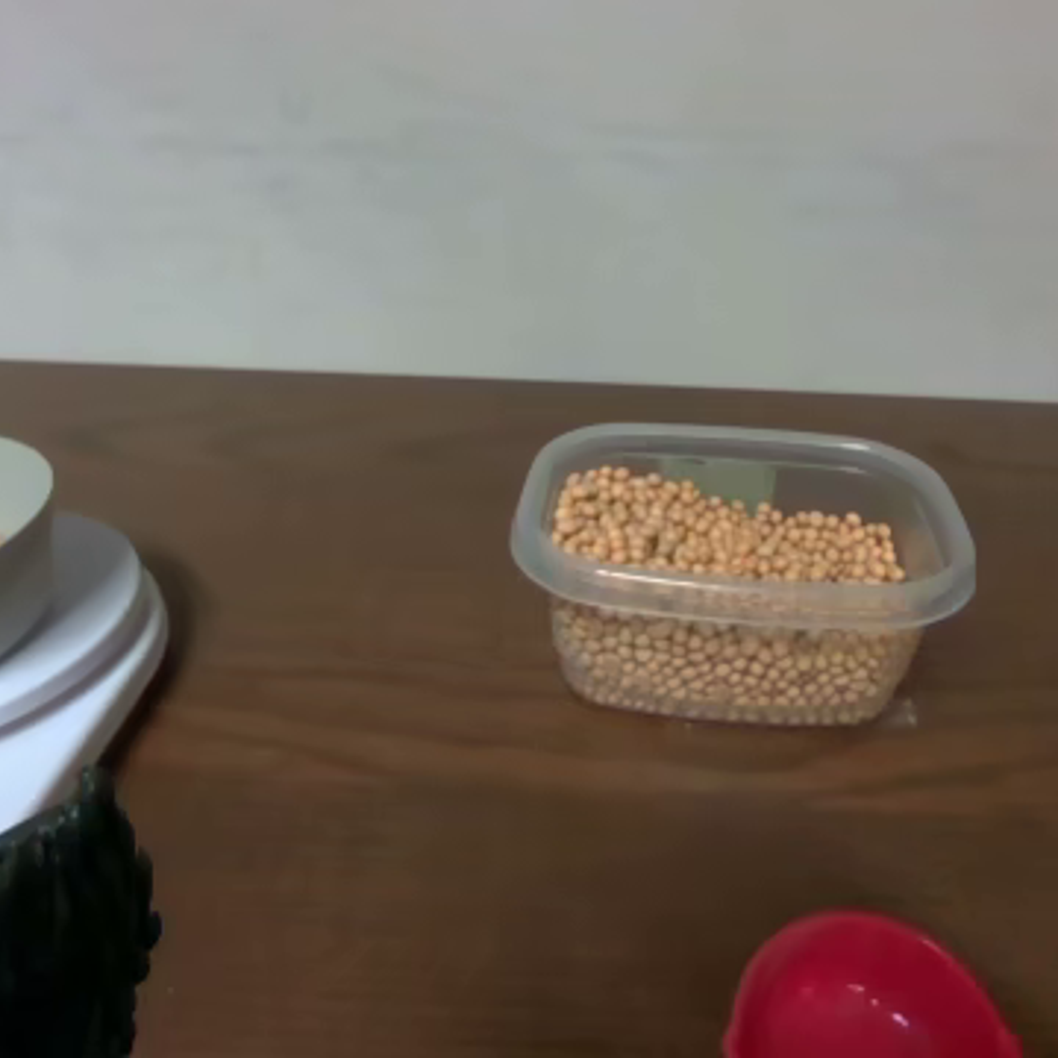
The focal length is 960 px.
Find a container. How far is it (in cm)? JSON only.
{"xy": [689, 645], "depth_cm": 32.8}
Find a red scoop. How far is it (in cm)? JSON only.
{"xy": [856, 988], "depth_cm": 24.3}
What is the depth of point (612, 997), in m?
0.263
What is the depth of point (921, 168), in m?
0.550
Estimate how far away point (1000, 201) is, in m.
0.558
